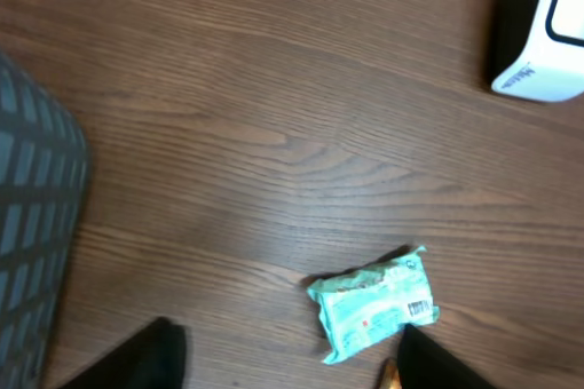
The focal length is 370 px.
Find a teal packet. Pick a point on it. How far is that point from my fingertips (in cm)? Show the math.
Where the fingertips would meet: at (285, 338), depth ≈ 9.5 cm
Teal packet: at (375, 299), depth ≈ 34.0 cm
Ahead = object depth − fingertip depth = 34.0 − 9.5 = 24.5 cm
Right of the fingertips ≈ 8.0 cm
Down from the fingertips ≈ 5.1 cm
Straight-line distance = √(ahead² + right² + down²) = √(24.5² + 8.0² + 5.1²) = 26.3 cm
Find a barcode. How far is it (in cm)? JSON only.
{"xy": [418, 307], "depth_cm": 35.3}
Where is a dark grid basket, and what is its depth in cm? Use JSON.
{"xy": [4, 144], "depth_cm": 17.0}
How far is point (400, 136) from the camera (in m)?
0.372
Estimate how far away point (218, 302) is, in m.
0.347
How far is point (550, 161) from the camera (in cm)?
39.6
